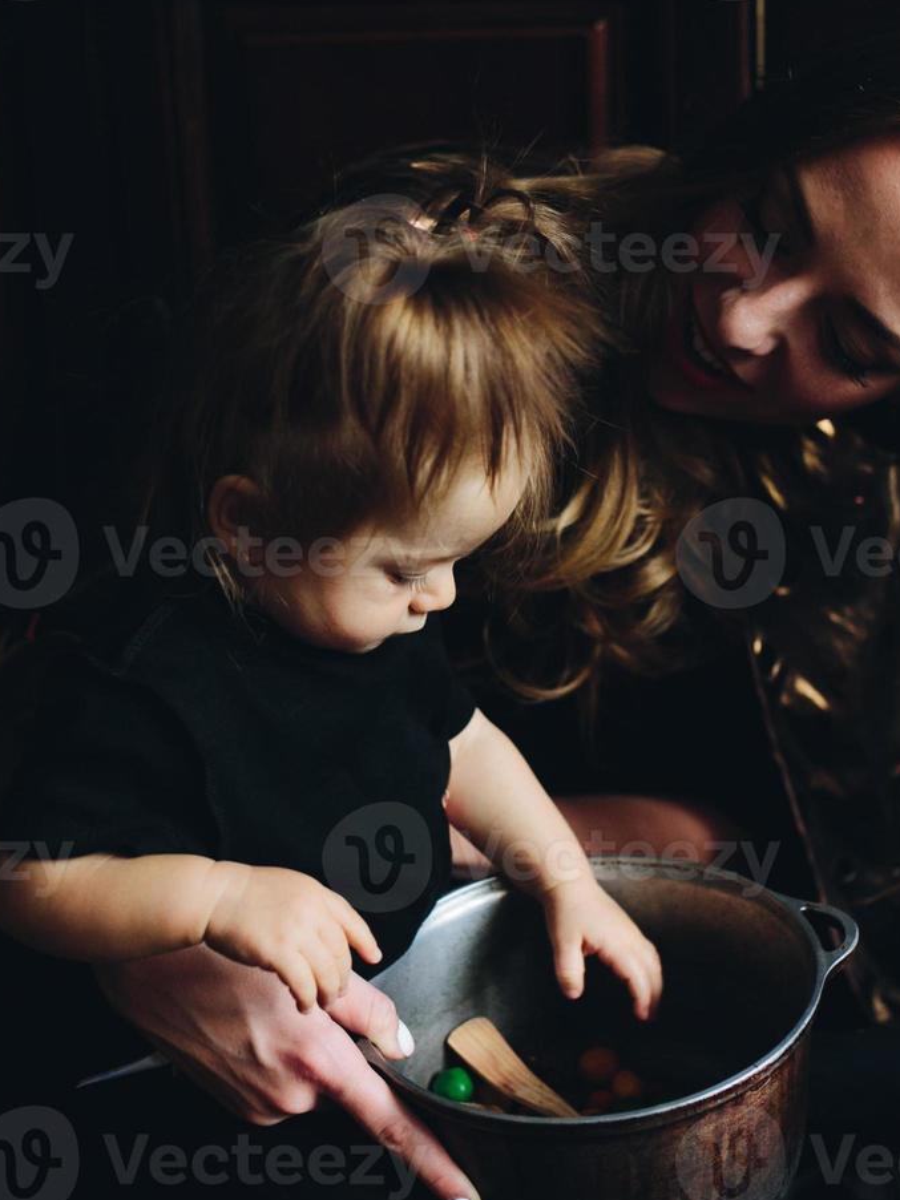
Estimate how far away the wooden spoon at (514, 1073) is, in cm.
96.9
